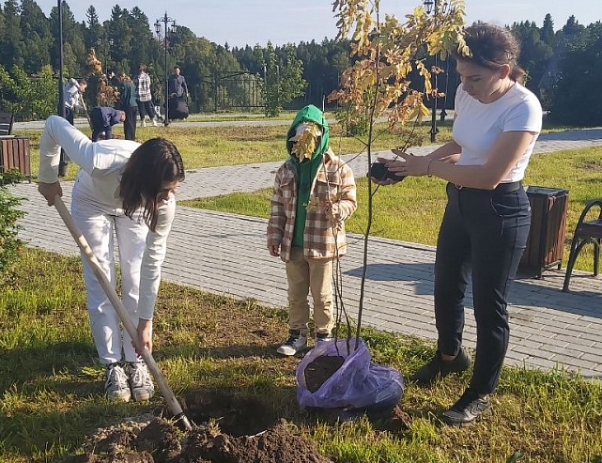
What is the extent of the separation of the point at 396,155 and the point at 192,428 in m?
1.61

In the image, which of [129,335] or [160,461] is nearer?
[160,461]

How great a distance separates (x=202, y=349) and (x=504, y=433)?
1.94m

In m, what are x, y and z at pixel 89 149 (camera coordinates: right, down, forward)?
(-1.04, -0.40, 3.53)

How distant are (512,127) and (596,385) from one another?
1.73 meters

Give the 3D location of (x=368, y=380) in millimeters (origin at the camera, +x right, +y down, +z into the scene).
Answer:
(341, 752, 3613)

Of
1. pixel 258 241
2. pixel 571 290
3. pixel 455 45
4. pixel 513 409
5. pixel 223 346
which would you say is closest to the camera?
pixel 455 45

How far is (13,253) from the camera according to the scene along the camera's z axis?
5538 millimetres

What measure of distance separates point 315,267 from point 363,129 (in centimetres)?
96

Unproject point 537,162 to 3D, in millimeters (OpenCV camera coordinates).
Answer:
(4975, -1461, 15152)

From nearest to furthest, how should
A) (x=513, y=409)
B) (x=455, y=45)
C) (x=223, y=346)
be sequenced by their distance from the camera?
(x=455, y=45) → (x=513, y=409) → (x=223, y=346)

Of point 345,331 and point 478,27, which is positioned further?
point 345,331

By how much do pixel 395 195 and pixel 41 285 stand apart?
6252 millimetres

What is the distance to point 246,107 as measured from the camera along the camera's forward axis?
1354 inches

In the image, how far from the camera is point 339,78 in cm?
335

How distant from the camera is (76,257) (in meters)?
6.74

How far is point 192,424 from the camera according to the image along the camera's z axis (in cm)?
342

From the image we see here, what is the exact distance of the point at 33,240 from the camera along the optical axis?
7.47m

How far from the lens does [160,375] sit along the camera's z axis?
3.39 meters

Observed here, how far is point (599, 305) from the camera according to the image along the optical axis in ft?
18.4

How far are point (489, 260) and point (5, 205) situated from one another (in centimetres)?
372

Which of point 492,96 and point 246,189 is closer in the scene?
point 492,96

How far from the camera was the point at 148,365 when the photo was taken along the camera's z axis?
133 inches
